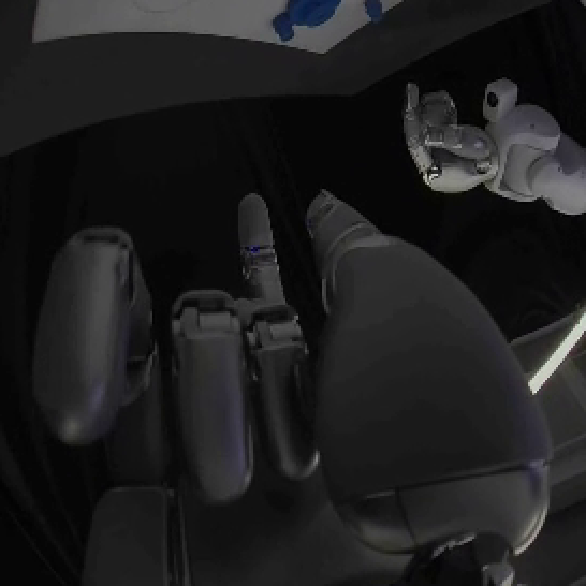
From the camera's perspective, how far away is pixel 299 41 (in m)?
0.324

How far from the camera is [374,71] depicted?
596mm

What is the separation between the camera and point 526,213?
79.3 centimetres

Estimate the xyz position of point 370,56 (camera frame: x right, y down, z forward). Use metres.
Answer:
(0.148, -0.380, 0.485)

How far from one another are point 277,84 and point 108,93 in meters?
0.304

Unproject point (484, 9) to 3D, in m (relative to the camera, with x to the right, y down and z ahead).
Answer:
(0.359, -0.441, 0.365)

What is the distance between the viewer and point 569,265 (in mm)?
831

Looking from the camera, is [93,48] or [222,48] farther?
[222,48]

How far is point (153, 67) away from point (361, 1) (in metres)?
0.249

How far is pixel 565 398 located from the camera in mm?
1464

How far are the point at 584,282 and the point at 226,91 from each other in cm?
146.6

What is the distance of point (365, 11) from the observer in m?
0.297

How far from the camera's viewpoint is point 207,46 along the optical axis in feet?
0.841

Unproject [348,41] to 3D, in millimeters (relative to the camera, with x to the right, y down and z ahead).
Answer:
(83, -325, 388)

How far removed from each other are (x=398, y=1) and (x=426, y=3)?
73 millimetres

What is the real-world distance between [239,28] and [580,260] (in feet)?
4.575

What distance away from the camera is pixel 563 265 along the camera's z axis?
834mm

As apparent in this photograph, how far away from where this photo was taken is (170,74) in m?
0.271

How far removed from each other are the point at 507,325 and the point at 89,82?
4.310 ft
